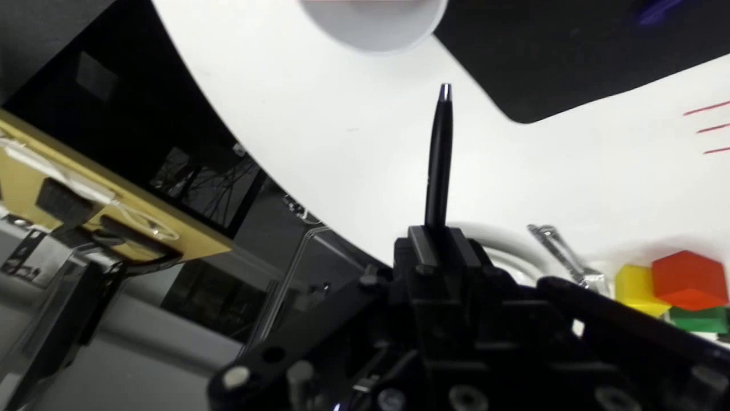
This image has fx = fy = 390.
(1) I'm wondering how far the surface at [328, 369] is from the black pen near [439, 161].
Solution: about 9.3 centimeters
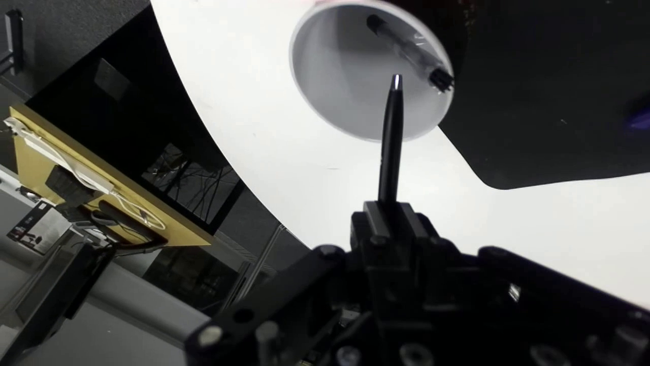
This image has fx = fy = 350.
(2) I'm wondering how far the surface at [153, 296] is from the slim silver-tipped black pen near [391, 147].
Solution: about 410.8 centimeters
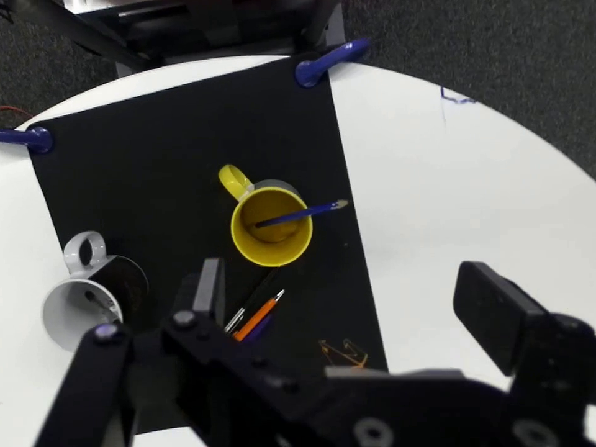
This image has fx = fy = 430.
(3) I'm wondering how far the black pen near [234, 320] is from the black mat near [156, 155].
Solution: about 22.9 centimeters
